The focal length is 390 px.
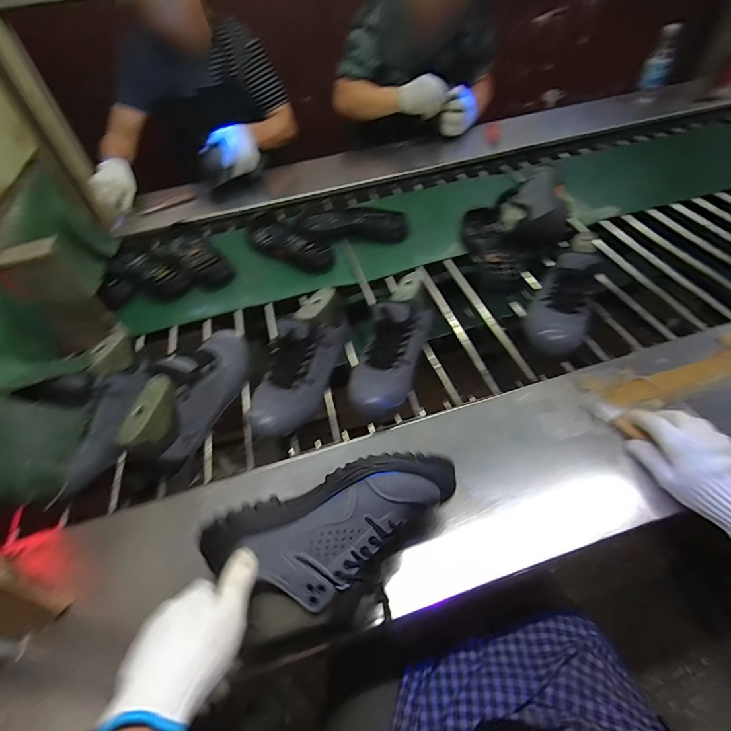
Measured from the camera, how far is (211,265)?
36.87 inches

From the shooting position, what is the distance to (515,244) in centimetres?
93.5

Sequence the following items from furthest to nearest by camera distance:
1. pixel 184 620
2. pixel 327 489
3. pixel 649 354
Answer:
pixel 649 354 > pixel 327 489 > pixel 184 620

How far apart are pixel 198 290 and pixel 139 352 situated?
7.33 inches

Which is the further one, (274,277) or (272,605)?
(274,277)

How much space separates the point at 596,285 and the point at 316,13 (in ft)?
4.86

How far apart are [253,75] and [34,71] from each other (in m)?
0.58

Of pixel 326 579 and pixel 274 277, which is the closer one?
pixel 326 579

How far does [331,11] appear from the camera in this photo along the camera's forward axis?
4.732ft

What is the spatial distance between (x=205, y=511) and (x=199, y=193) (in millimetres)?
991

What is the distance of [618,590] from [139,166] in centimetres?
198.6

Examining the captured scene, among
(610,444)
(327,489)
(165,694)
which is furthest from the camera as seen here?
(610,444)

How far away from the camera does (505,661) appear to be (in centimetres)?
51.5

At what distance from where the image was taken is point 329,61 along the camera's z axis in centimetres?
161.7

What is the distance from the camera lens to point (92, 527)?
1.815 feet

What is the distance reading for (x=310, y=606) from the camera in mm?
382

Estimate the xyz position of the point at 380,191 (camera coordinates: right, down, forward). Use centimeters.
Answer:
(4.5, -53.3, 119.1)

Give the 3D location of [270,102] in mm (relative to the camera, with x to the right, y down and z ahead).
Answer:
(-315, -873, 1294)

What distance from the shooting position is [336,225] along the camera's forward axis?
1033 millimetres

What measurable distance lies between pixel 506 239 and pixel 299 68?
1.42 meters

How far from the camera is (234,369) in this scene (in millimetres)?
682

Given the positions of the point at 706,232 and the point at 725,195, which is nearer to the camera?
the point at 706,232

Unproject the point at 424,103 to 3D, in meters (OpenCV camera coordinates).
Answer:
(0.182, -0.805, 1.197)
